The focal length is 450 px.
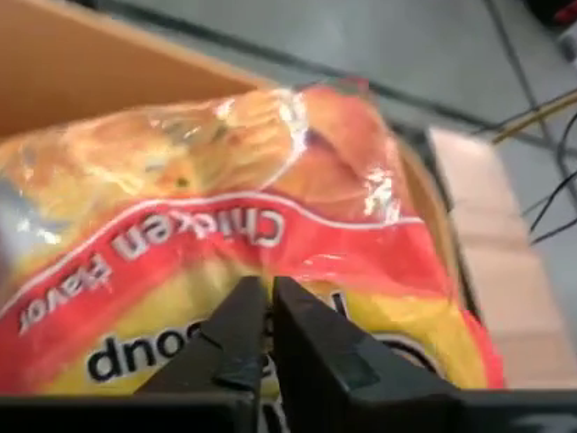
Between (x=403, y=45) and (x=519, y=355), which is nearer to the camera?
(x=519, y=355)

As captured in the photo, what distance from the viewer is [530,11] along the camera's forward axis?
2.92 metres

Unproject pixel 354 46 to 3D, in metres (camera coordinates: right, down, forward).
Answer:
(0.264, -0.697, 1.921)

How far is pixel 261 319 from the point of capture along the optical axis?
3.25 inches

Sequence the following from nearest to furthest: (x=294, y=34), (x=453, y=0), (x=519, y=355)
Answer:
(x=519, y=355), (x=294, y=34), (x=453, y=0)

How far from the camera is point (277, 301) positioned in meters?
0.09

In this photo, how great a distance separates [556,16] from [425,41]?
1.16m

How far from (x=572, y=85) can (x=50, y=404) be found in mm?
3195

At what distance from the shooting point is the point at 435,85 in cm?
206.4

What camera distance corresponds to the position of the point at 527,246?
1.138 ft

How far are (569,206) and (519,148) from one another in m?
0.32

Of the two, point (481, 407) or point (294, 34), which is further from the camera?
point (294, 34)

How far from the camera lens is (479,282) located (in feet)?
0.98

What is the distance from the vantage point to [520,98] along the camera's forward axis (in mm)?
2364

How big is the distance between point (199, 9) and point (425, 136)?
1.50 meters

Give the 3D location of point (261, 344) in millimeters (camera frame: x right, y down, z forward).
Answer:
(-5, 21, 75)

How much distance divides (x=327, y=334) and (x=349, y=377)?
13 millimetres

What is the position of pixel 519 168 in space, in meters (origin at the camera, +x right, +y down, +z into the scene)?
(0.973, -0.204, 2.064)

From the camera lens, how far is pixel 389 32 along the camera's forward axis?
82.48 inches

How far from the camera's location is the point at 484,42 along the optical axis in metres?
2.48

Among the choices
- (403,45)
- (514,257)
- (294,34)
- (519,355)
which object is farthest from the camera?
(403,45)

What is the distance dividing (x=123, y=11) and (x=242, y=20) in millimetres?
446

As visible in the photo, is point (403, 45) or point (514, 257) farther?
point (403, 45)
